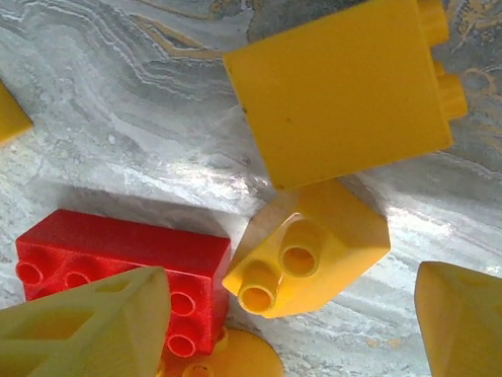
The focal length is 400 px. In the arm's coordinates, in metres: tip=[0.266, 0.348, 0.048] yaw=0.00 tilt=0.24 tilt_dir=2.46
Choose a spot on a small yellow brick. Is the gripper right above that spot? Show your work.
Small yellow brick: pixel (309, 260)
Going straight down, the gripper lands at: (294, 278)
Offset right in the image: about 0.004 m
Offset up in the image: about 0.007 m
Image right, in the arm's axes = (cos(yaw), sin(yaw)) = (cos(0.00), sin(0.00)) = (1.000, 0.000)
Image up, in the arm's axes = (-sin(yaw), cos(yaw)) = (0.000, 1.000)
Move = offset right * image right + offset up * image up = 0.004 * (1.000, 0.000) + 0.007 * (0.000, 1.000) = (0.004, 0.007) m
Goal = tip + move = (0.266, 0.348) + (0.004, 0.007) = (0.270, 0.355) m
Length of the move = sqrt(0.004^2 + 0.007^2) = 0.008 m
Lined up (within 0.02 m)? 0.008 < 0.02, so yes
